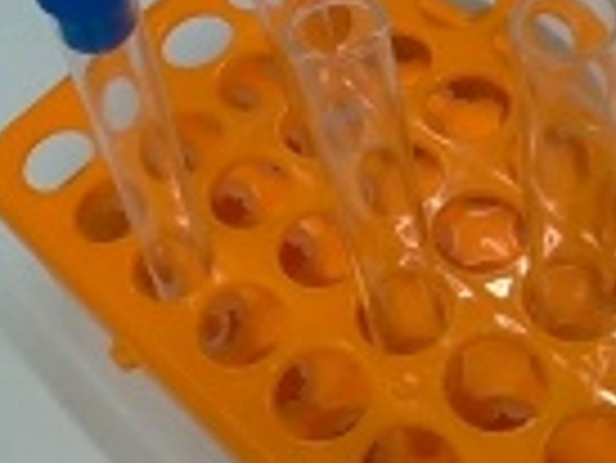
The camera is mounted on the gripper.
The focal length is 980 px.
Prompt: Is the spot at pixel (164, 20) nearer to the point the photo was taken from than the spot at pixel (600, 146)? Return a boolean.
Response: False

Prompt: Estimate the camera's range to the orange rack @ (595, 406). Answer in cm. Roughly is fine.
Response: 17

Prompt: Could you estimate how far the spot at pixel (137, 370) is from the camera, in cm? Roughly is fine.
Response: 25

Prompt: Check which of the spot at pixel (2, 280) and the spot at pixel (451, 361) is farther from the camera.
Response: spot at pixel (2, 280)

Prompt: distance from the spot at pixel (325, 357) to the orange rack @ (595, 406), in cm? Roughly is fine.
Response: 5

